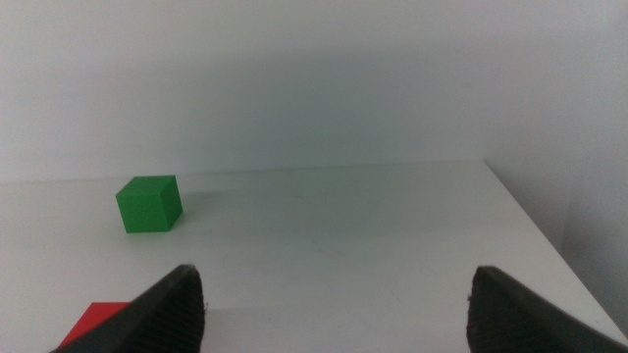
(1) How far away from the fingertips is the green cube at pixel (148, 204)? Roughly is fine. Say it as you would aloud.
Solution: forty-three centimetres
